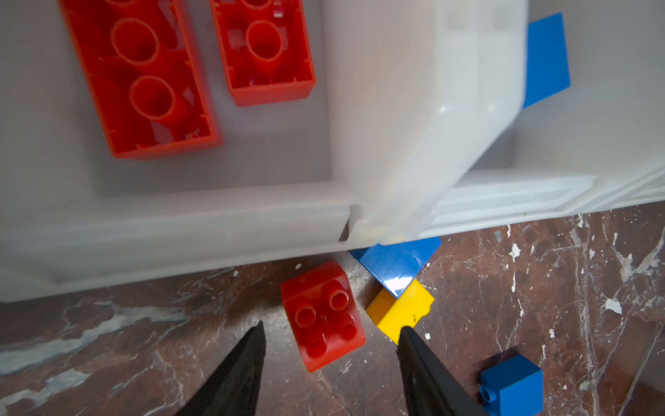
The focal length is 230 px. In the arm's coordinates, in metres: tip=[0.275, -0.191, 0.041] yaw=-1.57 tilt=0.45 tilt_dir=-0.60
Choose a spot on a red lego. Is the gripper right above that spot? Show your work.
Red lego: at (322, 314)
Where the gripper would land: (320, 319)
Offset right in the picture ≈ 0.001 m
Offset up in the picture ≈ 0.002 m
Picture right, in the arm's axes = (cos(yaw), sin(yaw)) = (cos(-1.57), sin(-1.57)) = (0.001, -1.000)
Picture up, in the arm's axes = (-sin(yaw), cos(yaw)) = (1.000, 0.001)
Move = offset right × picture right + offset up × picture up = 0.001 × (0.001, -1.000) + 0.002 × (1.000, 0.001) = (0.002, -0.001) m
New position = tip + move = (0.275, -0.191) + (0.002, -0.001) = (0.277, -0.192) m
Length of the move = √(0.002² + (-0.001)²) = 0.002 m
Lined up (within 0.02 m)? 0.002 < 0.02, so yes
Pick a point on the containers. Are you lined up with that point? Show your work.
Containers: at (180, 216)
Where the gripper would land: (320, 319)
Offset right in the picture ≈ -0.047 m
Offset up in the picture ≈ 0.051 m
Picture right, in the arm's axes = (cos(yaw), sin(yaw)) = (cos(-1.57), sin(-1.57)) = (0.001, -1.000)
Picture up, in the arm's axes = (-sin(yaw), cos(yaw)) = (1.000, 0.001)
Move = offset right × picture right + offset up × picture up = -0.047 × (0.001, -1.000) + 0.051 × (1.000, 0.001) = (0.051, 0.047) m
New position = tip + move = (0.275, -0.191) + (0.051, 0.047) = (0.326, -0.144) m
Length of the move = √(0.051² + 0.047²) = 0.069 m
Lined up (within 0.02 m)? 0.069 ≥ 0.02, so no
